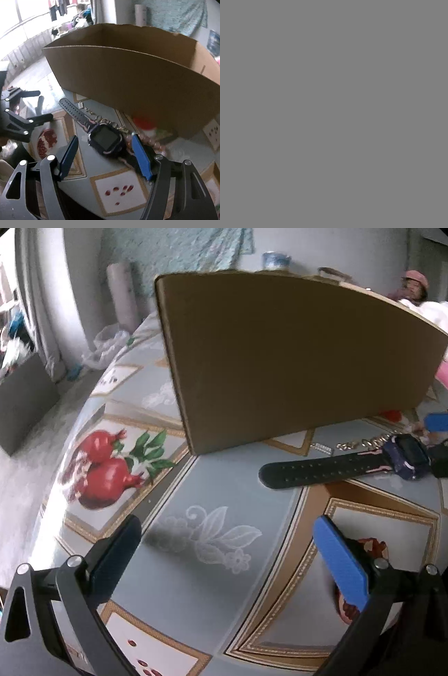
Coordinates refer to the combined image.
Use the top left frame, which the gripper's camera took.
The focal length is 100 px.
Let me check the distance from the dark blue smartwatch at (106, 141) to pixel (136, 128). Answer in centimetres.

5.3 cm

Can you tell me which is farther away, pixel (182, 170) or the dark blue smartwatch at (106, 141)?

the dark blue smartwatch at (106, 141)

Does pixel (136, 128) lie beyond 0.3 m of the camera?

no

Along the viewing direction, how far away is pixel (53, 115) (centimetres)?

18.8 cm

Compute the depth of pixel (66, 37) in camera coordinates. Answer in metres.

0.177 m

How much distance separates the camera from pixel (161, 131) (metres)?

0.152 m

